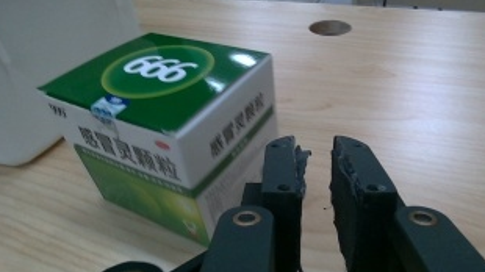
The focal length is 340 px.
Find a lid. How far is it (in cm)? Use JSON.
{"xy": [155, 80], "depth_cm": 15.6}
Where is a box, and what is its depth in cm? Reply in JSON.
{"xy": [161, 108], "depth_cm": 13.8}
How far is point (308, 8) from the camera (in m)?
0.453
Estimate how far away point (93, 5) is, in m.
0.242
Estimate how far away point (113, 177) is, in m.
0.175
